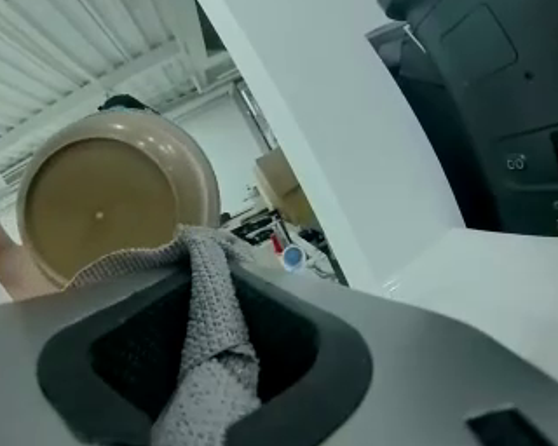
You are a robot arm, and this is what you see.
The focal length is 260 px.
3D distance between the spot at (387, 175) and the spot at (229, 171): 3.07 metres
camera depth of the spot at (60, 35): 1.32 metres
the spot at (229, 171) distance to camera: 3.41 metres
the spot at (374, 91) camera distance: 0.49 metres
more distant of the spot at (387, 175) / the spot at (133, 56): The spot at (133, 56)
